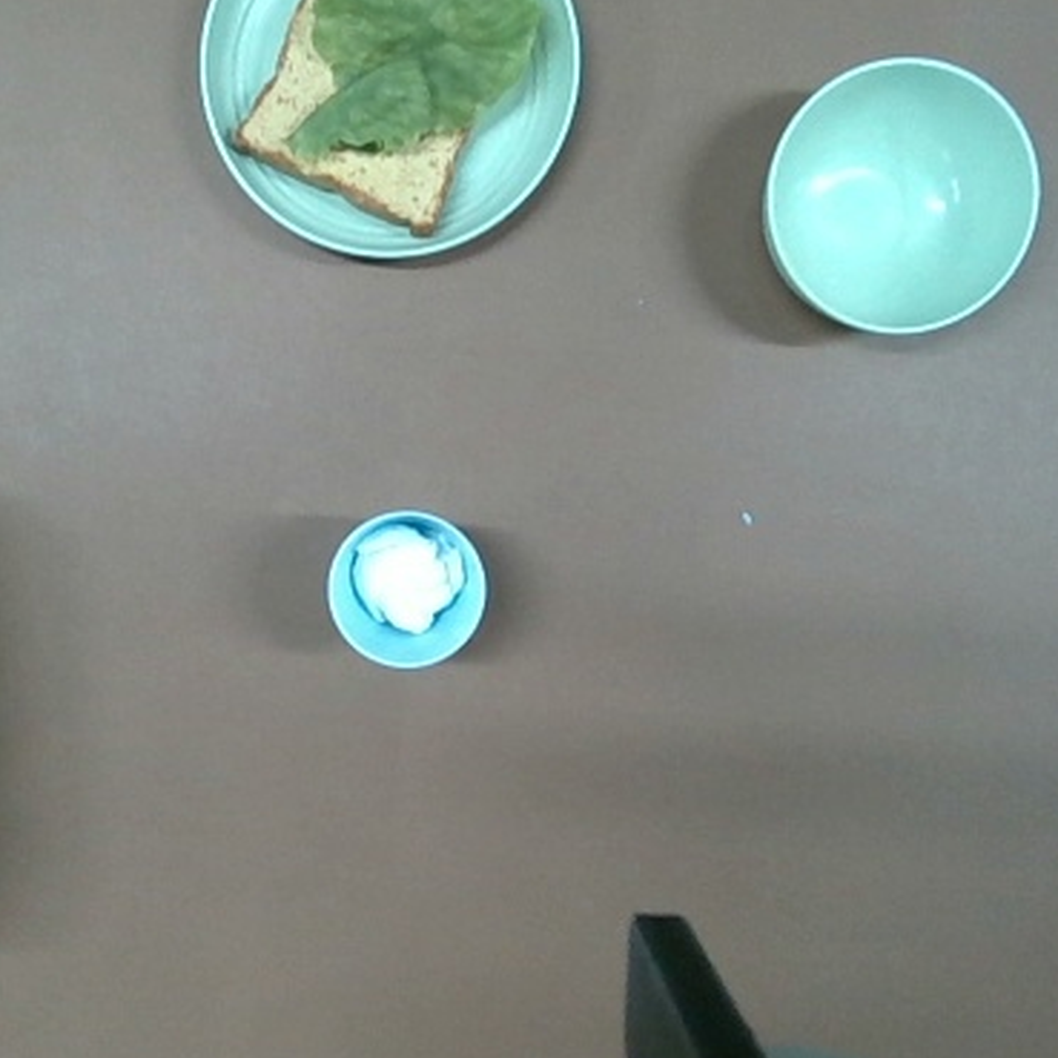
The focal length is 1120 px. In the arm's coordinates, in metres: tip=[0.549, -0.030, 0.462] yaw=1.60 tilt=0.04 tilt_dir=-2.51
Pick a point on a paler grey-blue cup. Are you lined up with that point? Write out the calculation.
Paler grey-blue cup: at (408, 589)
Where the gripper would land: (375, 629)
Gap right in the picture: about 0.019 m
Gap up in the picture: about 0.020 m
Picture right, in the arm's axes = (cos(yaw), sin(yaw)) = (cos(1.60), sin(1.60)) = (-0.029, 1.000)
Picture up, in the arm's axes = (-sin(yaw), cos(yaw)) = (-1.000, -0.029)
Move = gap right * picture right + gap up * picture up = 0.019 * (-0.029, 1.000) + 0.020 * (-1.000, -0.029) = (-0.021, 0.018) m
New position = tip + move = (0.549, -0.030) + (-0.021, 0.018) = (0.528, -0.012) m
Length of the move = sqrt((-0.021)^2 + 0.018^2) = 0.028 m
Lined up (within 0.02 m)? 0.028 >= 0.02, so no
